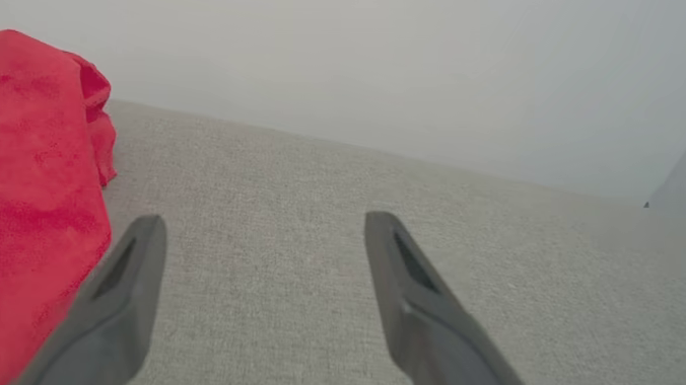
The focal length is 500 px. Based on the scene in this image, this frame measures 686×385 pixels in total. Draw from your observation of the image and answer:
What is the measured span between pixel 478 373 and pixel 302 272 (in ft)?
0.723

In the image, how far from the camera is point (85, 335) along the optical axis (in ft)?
0.234

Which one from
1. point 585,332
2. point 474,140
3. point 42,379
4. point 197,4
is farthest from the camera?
point 474,140

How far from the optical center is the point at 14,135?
9.12 inches

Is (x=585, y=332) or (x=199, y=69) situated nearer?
(x=585, y=332)

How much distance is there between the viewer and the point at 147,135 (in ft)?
1.229

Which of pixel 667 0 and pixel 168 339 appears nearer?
pixel 168 339

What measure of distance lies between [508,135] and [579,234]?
0.302 meters

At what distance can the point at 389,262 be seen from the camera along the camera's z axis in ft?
0.310

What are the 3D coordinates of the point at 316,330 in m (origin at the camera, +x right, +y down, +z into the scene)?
(-0.014, 0.071, 0.257)

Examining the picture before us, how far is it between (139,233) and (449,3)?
576 mm

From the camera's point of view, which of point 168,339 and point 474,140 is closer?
point 168,339

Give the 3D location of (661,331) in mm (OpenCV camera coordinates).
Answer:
(199, 88, 339)

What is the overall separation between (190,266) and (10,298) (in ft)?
0.314

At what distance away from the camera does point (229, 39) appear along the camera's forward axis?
1.908 feet

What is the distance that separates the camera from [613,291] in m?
0.363

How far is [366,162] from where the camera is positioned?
1.412ft

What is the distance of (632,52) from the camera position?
0.664 m

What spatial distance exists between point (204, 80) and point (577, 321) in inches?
18.72

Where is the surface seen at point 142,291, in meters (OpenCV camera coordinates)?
(-0.036, 0.018, 0.085)

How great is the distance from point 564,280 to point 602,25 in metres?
0.422

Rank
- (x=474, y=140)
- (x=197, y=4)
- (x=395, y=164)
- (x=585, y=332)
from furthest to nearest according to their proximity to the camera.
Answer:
(x=474, y=140)
(x=197, y=4)
(x=395, y=164)
(x=585, y=332)

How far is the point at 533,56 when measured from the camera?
0.647m
